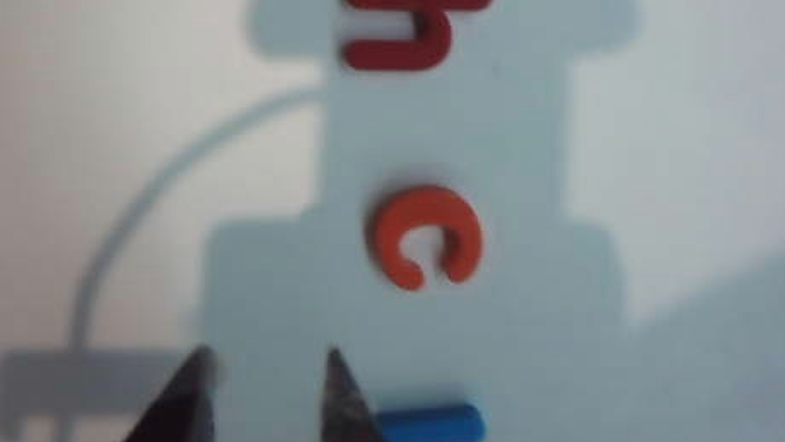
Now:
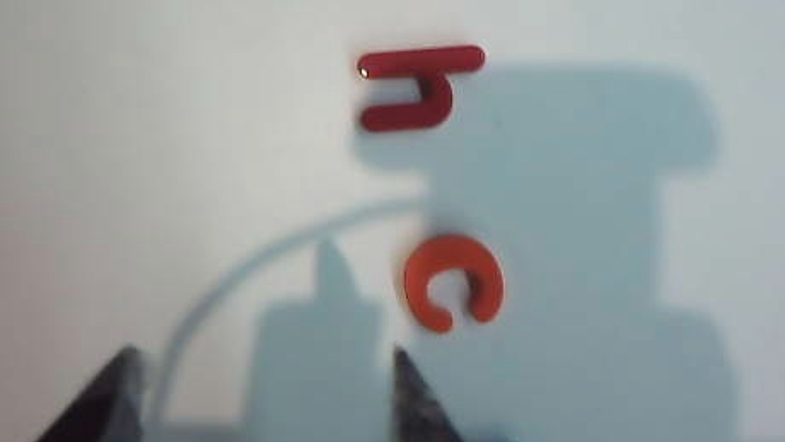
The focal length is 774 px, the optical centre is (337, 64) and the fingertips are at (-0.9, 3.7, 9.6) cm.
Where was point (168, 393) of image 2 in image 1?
[91, 313]
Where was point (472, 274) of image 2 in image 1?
[449, 231]
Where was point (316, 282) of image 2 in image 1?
[275, 210]
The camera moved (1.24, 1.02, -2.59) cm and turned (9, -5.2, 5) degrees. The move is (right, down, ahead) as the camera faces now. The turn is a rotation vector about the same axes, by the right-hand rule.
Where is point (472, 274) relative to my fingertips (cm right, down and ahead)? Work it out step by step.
In image 1: (449, 231)
Lens distortion: small
With the camera's turn undone = (449, 231) rotated by (-9, 5.2, -5) degrees = (550, 354)
Shift in y = 354 - 274 = 80 px
Pixels from centre = 354 - 64 = 290 px
Depth = (focal length * move down - pixels from centre * move ahead) / shift = (774 * 1.02 - 290 * (-2.59)) / 80 = (789.48 - (-751.1)) / 80 = 1540.58 / 80 = 19.3 cm
Right of the camera = (x - centre x) * depth / focal length = (472 - 337) * 19.3 / 774 = 3.4 cm
Down from the camera = (y - centre y) * depth / focal length = (274 - 64) * 19.3 / 774 = 5.2 cm
From the fingertips = (right, down, depth) - fingertips = (3.4, 5.2, 19.3) - (-0.9, 3.7, 9.6) = (4.3, 1.5, 9.7) cm
Between the fingers? no
